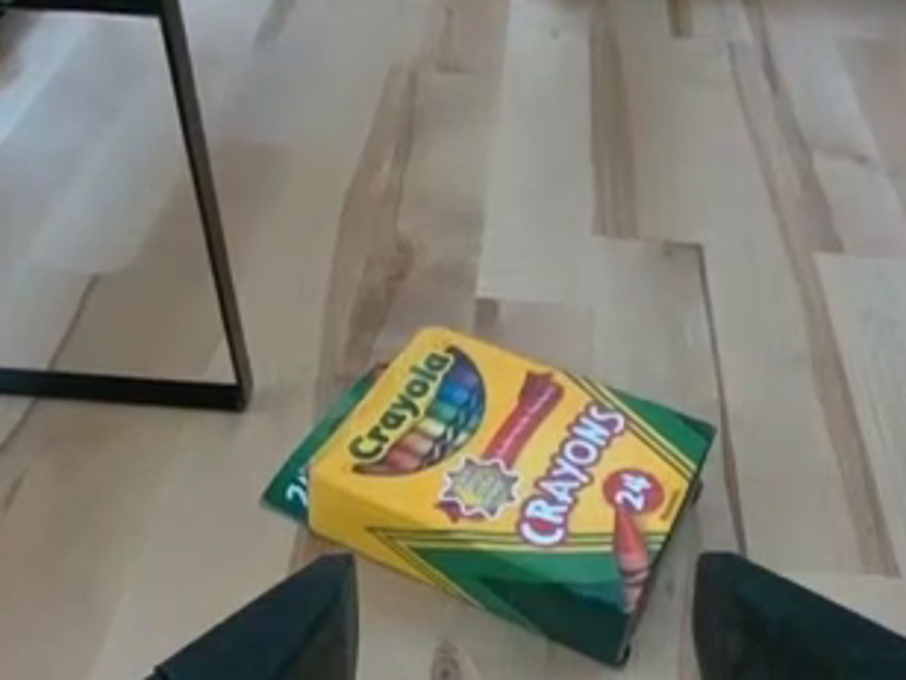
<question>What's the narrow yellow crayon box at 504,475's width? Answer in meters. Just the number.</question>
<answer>0.097</answer>
